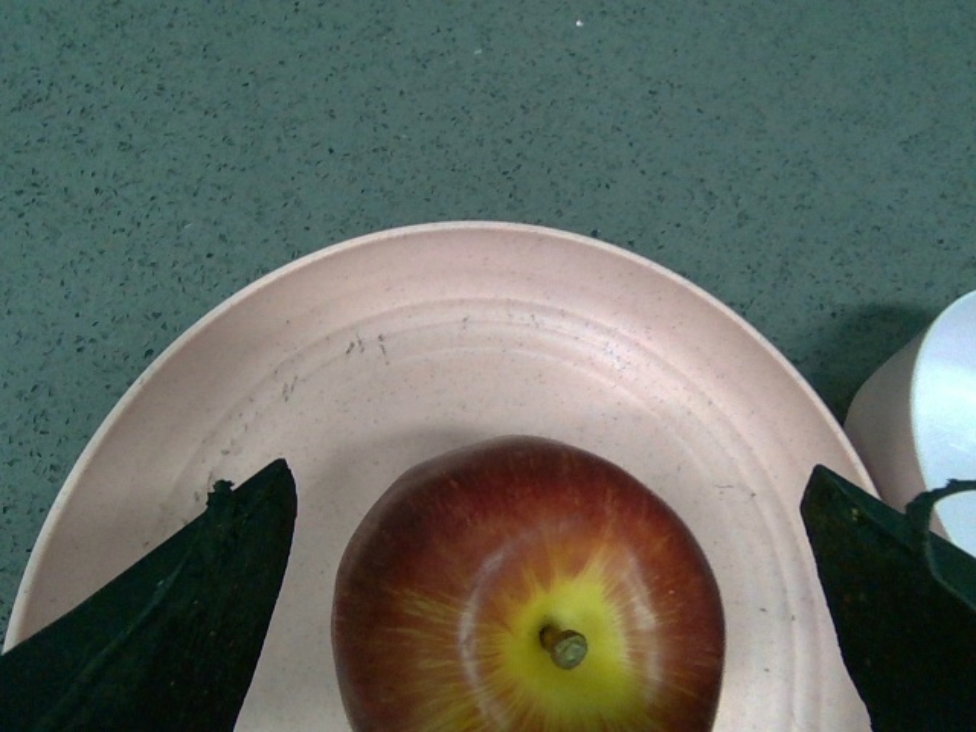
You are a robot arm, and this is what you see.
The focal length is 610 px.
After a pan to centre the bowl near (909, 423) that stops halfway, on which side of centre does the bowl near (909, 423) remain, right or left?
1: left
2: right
2

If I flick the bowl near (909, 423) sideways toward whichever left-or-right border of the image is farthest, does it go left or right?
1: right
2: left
2

